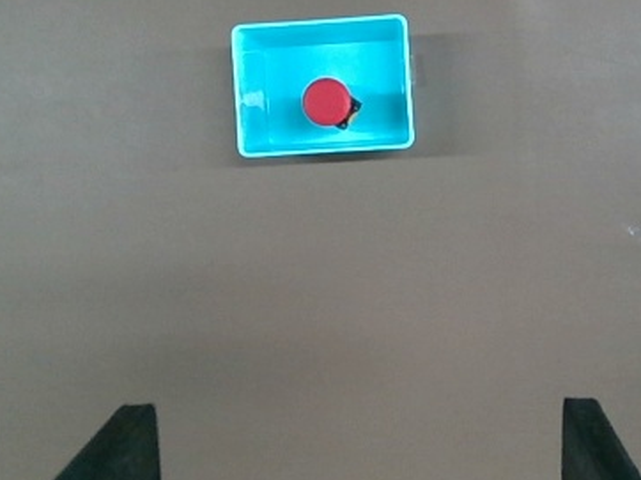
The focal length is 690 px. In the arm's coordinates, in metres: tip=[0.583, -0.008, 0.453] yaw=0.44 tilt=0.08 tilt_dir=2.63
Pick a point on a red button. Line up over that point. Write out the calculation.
Red button: at (324, 98)
Where the gripper would land: (422, 216)
Error right in the image ≈ -0.073 m
Error up in the image ≈ 0.103 m
Image right, in the arm's axes = (cos(yaw), sin(yaw)) = (cos(0.44), sin(0.44)) = (0.905, 0.426)
Image up, in the arm's axes = (-sin(yaw), cos(yaw)) = (-0.426, 0.905)
Move = error right × image right + error up × image up = -0.073 × (0.905, 0.426) + 0.103 × (-0.426, 0.905) = (-0.110, 0.062) m
Goal = tip + move = (0.583, -0.008) + (-0.110, 0.062) = (0.473, 0.054) m
Length of the move = √((-0.110)² + 0.062²) = 0.126 m
Lined up to begin with (within 0.02 m)? 0.126 ≥ 0.02, so no
